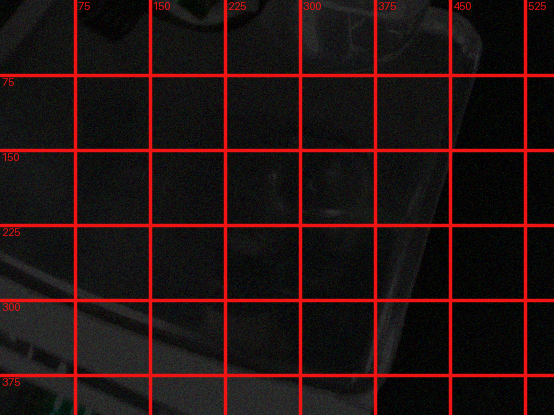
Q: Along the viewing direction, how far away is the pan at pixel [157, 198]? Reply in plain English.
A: Maybe 27.0 centimetres.
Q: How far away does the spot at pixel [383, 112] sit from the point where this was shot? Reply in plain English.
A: Maybe 29.3 centimetres.
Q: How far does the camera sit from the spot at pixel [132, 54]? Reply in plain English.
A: Somewhere near 31.1 centimetres.
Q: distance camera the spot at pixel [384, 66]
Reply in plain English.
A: Its depth is about 30.7 centimetres.
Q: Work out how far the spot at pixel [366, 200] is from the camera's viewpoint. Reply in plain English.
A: Around 26.9 centimetres.
